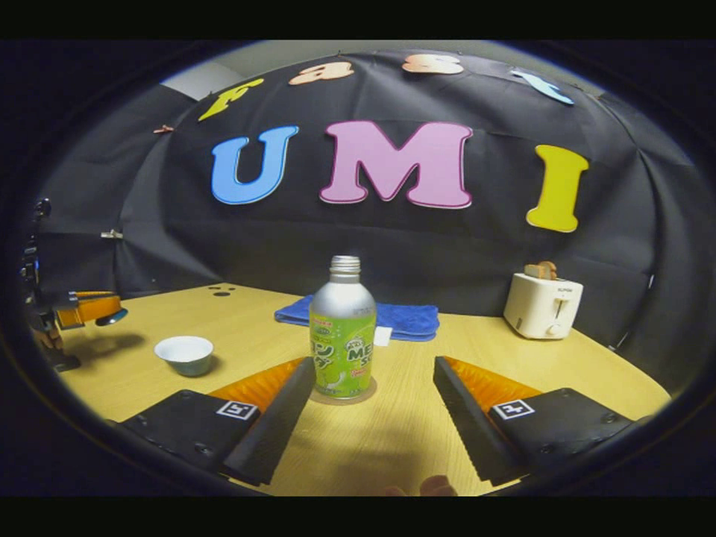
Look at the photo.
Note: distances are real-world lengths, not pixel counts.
What distance is there between the spot at (283, 306) and the spot at (397, 309)?
Answer:
279 millimetres
Please tell me the depth of the spot at (195, 271) as seen from the camera.
Answer:
680 millimetres
How far off is the spot at (183, 266) from the spot at (313, 436)?
Answer:
772 millimetres
Next: the spot at (397, 309) or the spot at (313, 436), which is closer to the camera?
Answer:
the spot at (313, 436)
Give me the range from the camera to the spot at (440, 165).
Answer:
474 millimetres
How far back from the lens is the spot at (506, 395)?
Answer:
81 millimetres
